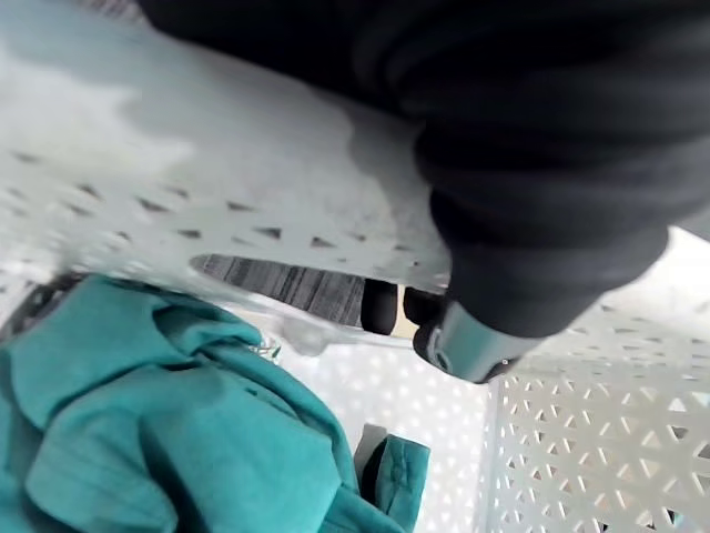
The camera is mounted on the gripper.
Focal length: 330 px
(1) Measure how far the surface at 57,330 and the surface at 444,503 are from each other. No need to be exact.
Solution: 262 mm.
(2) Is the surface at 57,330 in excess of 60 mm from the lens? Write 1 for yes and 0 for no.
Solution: 1
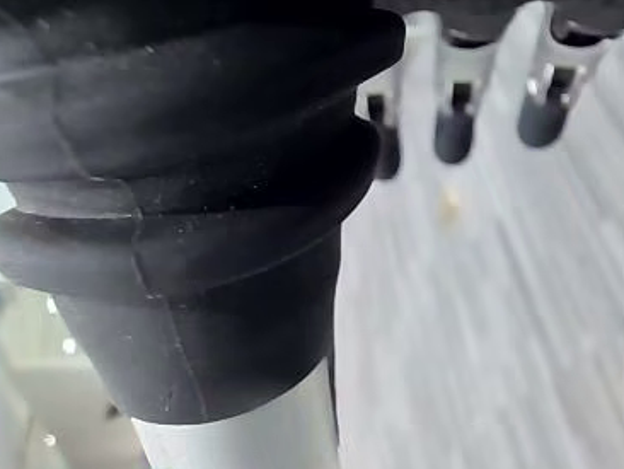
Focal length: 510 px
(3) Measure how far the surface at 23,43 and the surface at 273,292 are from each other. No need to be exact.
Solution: 36 mm.
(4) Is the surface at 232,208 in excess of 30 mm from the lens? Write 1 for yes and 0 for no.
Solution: 1
